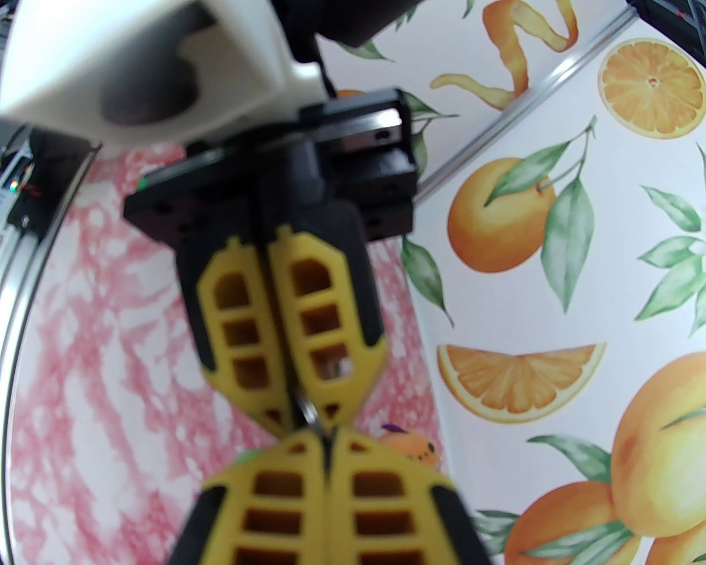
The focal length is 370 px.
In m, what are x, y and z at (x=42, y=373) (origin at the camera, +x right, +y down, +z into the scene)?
(-0.316, 0.117, 0.288)

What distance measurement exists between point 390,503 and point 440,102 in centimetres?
81.4

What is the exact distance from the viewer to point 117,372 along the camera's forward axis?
0.35m

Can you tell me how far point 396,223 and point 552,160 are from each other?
0.69m

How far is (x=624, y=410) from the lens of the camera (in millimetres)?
394

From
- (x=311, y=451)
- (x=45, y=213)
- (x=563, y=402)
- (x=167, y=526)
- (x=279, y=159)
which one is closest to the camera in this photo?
(x=311, y=451)

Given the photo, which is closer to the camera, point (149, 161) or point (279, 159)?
point (279, 159)

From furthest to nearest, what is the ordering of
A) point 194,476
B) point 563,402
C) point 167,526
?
point 563,402
point 194,476
point 167,526

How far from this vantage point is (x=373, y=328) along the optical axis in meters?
0.10

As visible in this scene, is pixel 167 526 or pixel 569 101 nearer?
pixel 167 526

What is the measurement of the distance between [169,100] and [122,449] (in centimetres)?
39.1

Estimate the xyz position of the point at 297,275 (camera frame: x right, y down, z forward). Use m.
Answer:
(-0.009, 0.002, 0.101)

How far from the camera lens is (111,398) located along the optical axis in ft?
1.09

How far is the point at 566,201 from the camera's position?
59.9 centimetres

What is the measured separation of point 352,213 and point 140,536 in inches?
15.61

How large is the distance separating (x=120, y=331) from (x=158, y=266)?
0.12m

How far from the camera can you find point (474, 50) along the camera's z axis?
2.029ft

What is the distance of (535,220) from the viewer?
2.132 feet

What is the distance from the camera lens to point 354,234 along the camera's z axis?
9.6 centimetres

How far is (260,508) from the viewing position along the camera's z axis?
0.183 feet

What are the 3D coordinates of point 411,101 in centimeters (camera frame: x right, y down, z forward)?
(17.4, -35.7, 72.3)

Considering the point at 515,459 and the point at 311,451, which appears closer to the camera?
the point at 311,451

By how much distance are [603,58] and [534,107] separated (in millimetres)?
248
